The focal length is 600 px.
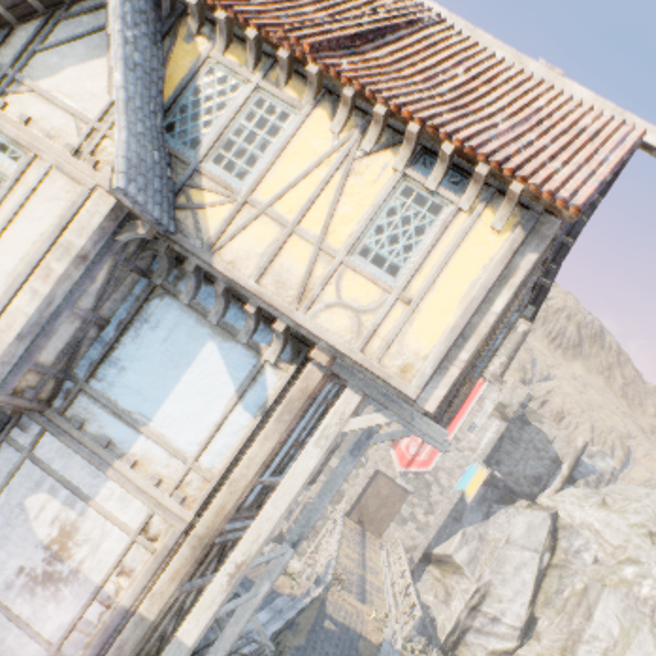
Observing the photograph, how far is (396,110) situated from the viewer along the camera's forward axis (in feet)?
26.0

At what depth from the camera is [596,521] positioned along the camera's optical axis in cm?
3997

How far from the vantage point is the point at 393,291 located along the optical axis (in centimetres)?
775

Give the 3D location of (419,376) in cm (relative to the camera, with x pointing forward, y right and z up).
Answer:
(740, 116, -61)

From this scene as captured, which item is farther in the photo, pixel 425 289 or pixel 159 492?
pixel 159 492

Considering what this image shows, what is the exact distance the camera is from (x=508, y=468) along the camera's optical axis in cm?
4385

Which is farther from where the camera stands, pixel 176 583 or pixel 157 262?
pixel 157 262

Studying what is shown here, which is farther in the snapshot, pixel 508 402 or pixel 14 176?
pixel 508 402

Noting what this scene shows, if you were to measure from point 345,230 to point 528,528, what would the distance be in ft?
127

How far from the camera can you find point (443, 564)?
40197 mm

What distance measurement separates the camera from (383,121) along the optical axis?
812 centimetres

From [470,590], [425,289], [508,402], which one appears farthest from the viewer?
[508,402]

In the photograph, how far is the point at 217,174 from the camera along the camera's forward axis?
8697mm

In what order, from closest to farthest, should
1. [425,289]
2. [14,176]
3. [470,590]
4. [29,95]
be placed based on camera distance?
[425,289]
[14,176]
[29,95]
[470,590]

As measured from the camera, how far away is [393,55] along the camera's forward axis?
959cm

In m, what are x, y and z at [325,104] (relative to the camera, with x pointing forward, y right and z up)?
(8.63, 0.03, 2.98)

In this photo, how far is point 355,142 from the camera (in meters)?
8.36

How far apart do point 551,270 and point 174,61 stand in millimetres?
7032

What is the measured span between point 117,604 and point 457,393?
5.43 metres

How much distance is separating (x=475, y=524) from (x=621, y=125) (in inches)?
1455

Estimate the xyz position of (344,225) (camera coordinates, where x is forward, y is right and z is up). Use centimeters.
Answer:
(814, 26, 131)

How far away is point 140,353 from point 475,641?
118ft

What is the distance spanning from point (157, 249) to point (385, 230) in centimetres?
314
